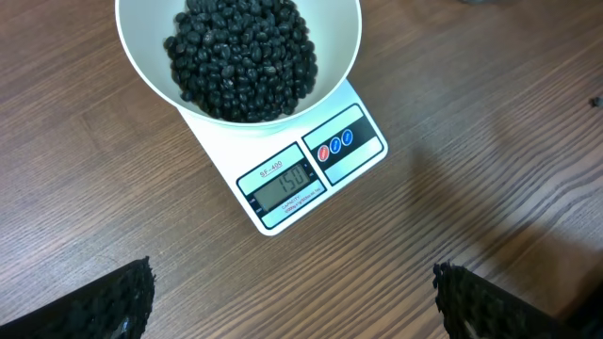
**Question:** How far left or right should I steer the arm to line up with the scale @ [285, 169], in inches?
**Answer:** left 0.6 inches

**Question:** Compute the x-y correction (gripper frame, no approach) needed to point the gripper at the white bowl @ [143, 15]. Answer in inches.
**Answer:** left 4.6 inches, up 3.0 inches

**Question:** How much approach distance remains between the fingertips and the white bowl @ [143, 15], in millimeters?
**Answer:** 179 millimeters

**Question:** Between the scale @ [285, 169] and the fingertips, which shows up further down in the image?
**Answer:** the fingertips

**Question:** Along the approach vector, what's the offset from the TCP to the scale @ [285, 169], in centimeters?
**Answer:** 18.4 centimeters

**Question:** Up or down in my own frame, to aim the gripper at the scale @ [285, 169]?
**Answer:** down

